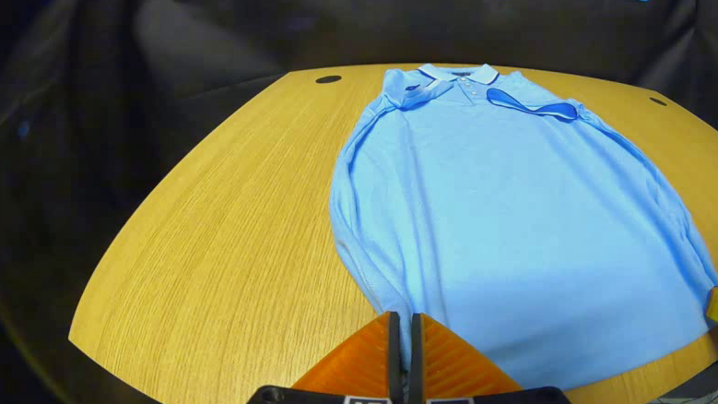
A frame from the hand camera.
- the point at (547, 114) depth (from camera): 332 mm
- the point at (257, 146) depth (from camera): 338 mm
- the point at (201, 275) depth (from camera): 192 mm
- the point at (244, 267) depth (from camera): 196 mm
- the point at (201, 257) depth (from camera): 205 mm
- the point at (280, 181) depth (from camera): 275 mm
